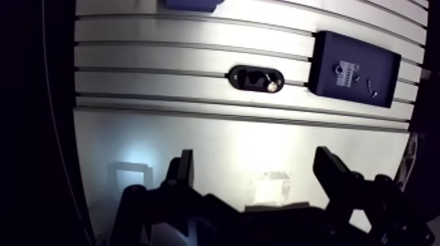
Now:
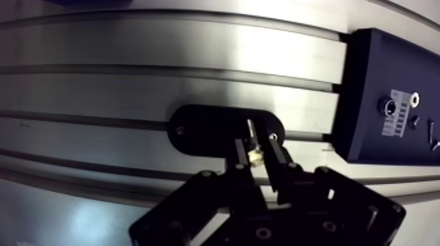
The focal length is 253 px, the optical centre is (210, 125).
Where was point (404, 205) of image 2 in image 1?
[357, 130]
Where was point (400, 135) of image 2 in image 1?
[348, 86]
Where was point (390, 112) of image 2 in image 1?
[339, 72]
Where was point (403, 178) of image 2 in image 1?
[355, 113]
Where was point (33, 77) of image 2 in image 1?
[147, 48]
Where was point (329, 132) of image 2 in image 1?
[307, 81]
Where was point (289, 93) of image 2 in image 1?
[286, 61]
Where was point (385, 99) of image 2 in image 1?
[336, 65]
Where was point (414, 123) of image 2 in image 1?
[356, 80]
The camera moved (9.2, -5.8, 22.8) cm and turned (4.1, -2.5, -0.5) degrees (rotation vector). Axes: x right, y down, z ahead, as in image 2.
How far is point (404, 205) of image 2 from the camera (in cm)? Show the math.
In image 1: (357, 130)
Lens distortion: too large to triangulate
Depth ≈ 24.5 cm
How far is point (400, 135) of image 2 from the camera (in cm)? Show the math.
In image 1: (348, 86)
Lens distortion: too large to triangulate
Depth ≈ 22.5 cm
